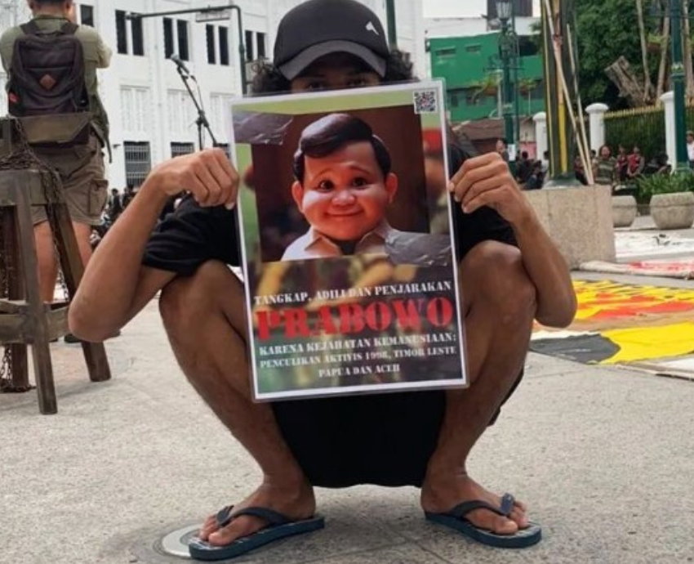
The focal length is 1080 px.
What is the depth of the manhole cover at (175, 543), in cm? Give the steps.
Endpoints: (156, 547), (200, 525)
Physical span ≈ 11.9 cm
Span in pixels = √((200 - 156)² + (547 - 525)²) = 49 px
Depth = focal length × physical span / span in pixels = 1080 × 11.9 / 49 = 262.3 cm
